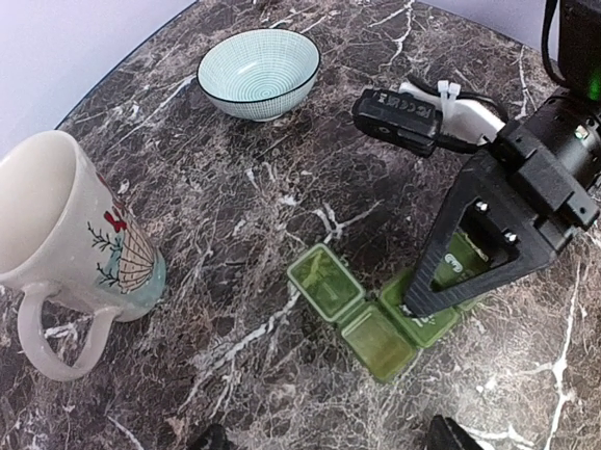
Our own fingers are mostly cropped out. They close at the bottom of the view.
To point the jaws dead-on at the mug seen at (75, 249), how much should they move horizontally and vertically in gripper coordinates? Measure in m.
Shift 0.129 meters left and 0.026 meters up.
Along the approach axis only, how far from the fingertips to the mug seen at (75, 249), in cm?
Something like 7.5 centimeters.
